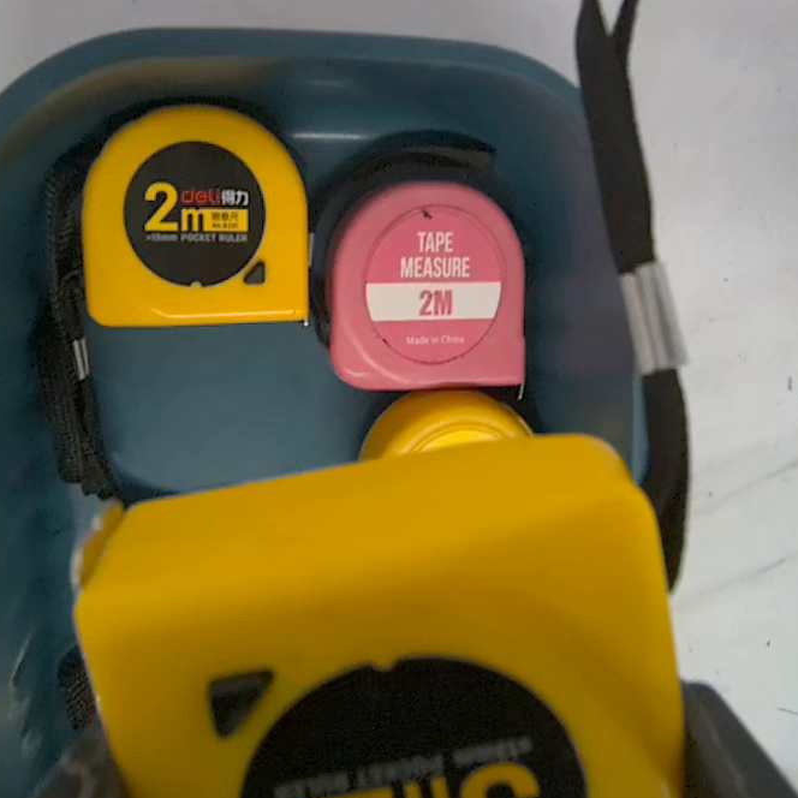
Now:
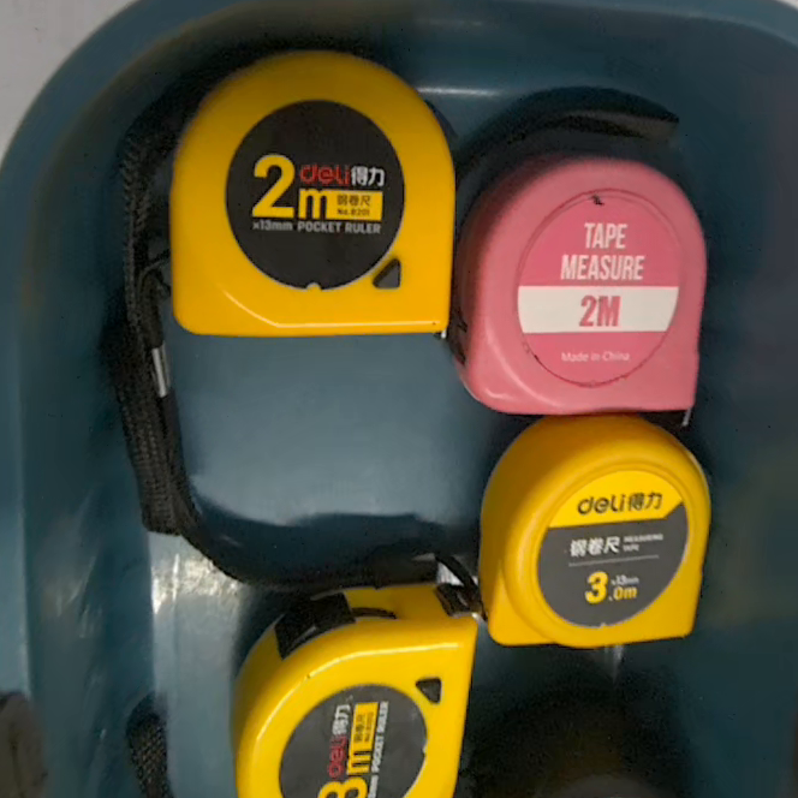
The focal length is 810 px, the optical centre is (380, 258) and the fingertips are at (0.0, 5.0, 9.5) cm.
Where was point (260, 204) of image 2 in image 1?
[151, 221]
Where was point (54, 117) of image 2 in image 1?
out of view
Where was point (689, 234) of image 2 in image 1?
[506, 240]
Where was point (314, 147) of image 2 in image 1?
[192, 176]
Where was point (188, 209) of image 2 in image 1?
[94, 226]
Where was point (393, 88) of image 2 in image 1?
[255, 130]
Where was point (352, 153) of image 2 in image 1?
[222, 180]
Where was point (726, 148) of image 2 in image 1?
[527, 170]
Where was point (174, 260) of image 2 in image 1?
[86, 267]
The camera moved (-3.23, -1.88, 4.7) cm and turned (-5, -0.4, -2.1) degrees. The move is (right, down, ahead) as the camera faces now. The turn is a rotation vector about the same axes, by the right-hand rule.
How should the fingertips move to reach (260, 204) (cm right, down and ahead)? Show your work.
Match in image 1: (151, 221)
Lens distortion: small
Corrected for the turn = (151, 221) rotated by (5, 0.4, 2.1) degrees = (158, 142)
Shift in x = 158 - 260 = -102 px
Pixels from centre = 158 - 380 = -222 px
Depth = (focal length * move right - pixels from centre * move ahead) / shift = (810 * (-3.23) - (-222) * 4.7) / (-102) = (-2616.3 - (-1043.4)) / (-102) = -1572.9 / (-102) = 15.4 cm
Right of the camera = (x - centre x) * depth / focal length = (260 - 380) * 15.4 / 810 = -2.3 cm
Down from the camera = (y - centre y) * depth / focal length = (204 - 258) * 15.4 / 810 = -1.0 cm
Offset = (right, down, depth) - fingertips = (-2.3, -1.0, 15.4) - (0.0, 5.0, 9.5) = (-2.3, -6.0, 5.9) cm
Between the fingers? no
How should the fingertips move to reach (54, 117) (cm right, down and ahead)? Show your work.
Match in image 1: out of view, so can't triangulate
Estimated depth ≈ 10.9 cm
Right of the camera = (x - centre x) * depth / focal length = (54 - 380) * 10.9 / 810 = -4.4 cm
Down from the camera = (y - centre y) * depth / focal length = (117 - 258) * 10.9 / 810 = -1.9 cm
Offset = (right, down, depth) - fingertips = (-4.4, -1.9, 10.9) - (0.0, 5.0, 9.5) = (-4.4, -6.9, 1.4) cm
Between the fingers? no
